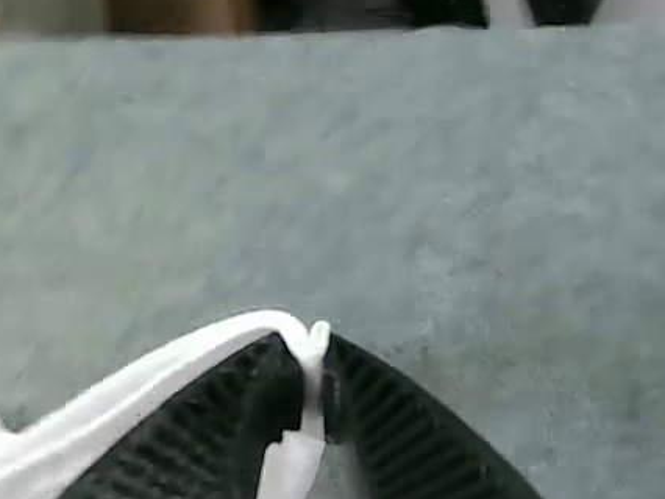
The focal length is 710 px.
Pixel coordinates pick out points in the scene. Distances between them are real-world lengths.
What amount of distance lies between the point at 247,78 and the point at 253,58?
0.053 ft

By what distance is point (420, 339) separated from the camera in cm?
33.5

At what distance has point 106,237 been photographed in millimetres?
386

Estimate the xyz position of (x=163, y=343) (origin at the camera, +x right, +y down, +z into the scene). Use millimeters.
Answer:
(-83, 46, 350)

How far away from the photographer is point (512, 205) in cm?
36.5

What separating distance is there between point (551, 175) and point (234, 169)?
0.17 meters

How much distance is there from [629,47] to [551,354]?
198mm

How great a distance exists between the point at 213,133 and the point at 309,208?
0.08 meters

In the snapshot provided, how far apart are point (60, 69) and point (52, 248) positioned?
0.13m

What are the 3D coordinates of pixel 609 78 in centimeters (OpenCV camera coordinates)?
(15.7, -9.7, 39.9)

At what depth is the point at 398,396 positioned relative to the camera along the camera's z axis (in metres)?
0.12

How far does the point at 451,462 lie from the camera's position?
0.10m

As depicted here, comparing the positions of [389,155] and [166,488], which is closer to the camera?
[166,488]

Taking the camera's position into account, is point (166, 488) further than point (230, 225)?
No

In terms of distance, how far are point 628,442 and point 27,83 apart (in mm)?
396

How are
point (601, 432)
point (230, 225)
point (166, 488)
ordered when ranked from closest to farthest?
point (166, 488)
point (601, 432)
point (230, 225)

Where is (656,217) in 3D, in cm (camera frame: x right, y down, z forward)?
(16.4, -1.6, 35.5)

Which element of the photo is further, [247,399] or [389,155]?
[389,155]

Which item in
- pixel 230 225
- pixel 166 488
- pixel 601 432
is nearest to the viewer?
pixel 166 488

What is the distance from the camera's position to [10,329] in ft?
1.20

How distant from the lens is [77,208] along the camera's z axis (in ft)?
1.31

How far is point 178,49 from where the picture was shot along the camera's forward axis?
44.8 centimetres

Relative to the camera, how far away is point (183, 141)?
412mm
